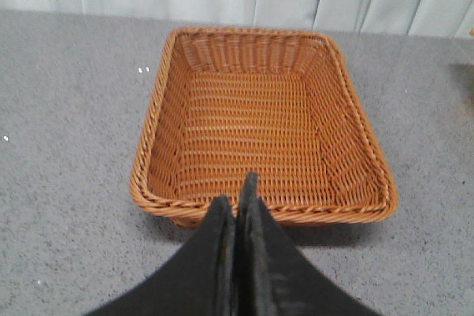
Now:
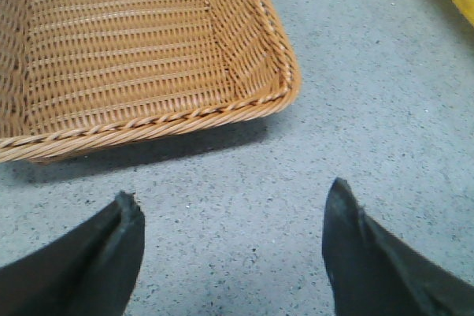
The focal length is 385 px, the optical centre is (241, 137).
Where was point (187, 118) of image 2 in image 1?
[303, 211]
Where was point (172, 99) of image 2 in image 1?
[284, 197]
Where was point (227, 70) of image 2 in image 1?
[329, 182]
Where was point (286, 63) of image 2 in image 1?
[386, 184]
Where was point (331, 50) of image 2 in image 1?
[420, 182]
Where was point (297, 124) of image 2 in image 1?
[387, 239]
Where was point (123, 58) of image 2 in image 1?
[249, 159]
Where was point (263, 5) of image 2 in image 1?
[367, 137]
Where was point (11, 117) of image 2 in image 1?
[168, 188]
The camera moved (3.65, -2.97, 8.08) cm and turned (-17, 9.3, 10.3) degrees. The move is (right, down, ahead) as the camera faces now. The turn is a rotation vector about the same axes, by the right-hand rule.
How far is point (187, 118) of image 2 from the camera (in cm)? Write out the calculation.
Same point in image 1: (303, 211)
Lens distortion: small
Without the rotation = (303, 211) rotated by (17, -9.3, -10.3) degrees = (241, 89)
Shift in x = 241 - 187 = 54 px
Pixels from centre = 241 - 241 = 0 px
Depth = (focal length * move right - pixels from centre * move ahead) / shift = (385 * 3.65 - 0 * 8.08) / 54 = (1405.25 - 0) / 54 = 1405.25 / 54 = 26.0 cm
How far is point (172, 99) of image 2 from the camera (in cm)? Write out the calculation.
Same point in image 1: (284, 197)
Lens distortion: small
Without the rotation = (284, 197) rotated by (17, -9.3, -10.3) degrees = (221, 79)
Shift in x = 221 - 172 = 49 px
Pixels from centre = 221 - 241 = -20 px
Depth = (focal length * move right - pixels from centre * move ahead) / shift = (385 * 3.65 - (-20) * 8.08) / 49 = (1405.25 - (-161.6)) / 49 = 1566.85 / 49 = 32.0 cm
